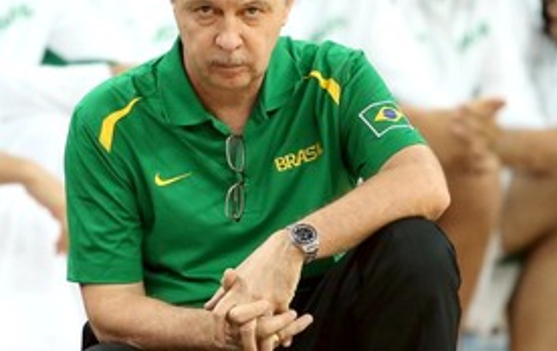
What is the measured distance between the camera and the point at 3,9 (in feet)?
43.9

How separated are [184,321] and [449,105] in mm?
5637

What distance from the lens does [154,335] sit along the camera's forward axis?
8428 millimetres

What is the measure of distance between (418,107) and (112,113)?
4.91 metres

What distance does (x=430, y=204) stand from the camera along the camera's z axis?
8567mm

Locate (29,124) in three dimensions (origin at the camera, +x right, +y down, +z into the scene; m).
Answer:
(-0.69, -0.14, 13.12)

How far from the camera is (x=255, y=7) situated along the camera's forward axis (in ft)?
27.8

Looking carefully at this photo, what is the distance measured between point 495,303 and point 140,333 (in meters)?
6.00

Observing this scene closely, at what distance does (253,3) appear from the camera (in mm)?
8460

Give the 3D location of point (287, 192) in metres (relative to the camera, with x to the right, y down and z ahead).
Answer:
(0.02, 0.03, 8.80)

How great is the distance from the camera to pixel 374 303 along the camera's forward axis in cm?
844

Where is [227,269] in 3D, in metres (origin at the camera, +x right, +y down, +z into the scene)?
(-0.09, 0.17, 8.51)

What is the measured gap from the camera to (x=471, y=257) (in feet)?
44.3

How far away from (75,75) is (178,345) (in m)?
4.75

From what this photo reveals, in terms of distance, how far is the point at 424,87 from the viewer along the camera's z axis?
13913 millimetres

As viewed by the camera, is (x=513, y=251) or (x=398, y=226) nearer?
(x=398, y=226)

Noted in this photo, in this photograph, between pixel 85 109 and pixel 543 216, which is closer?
pixel 85 109

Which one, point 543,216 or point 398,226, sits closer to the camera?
point 398,226

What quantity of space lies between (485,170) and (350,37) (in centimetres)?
92

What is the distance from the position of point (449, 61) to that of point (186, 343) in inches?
243

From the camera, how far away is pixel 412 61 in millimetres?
14045
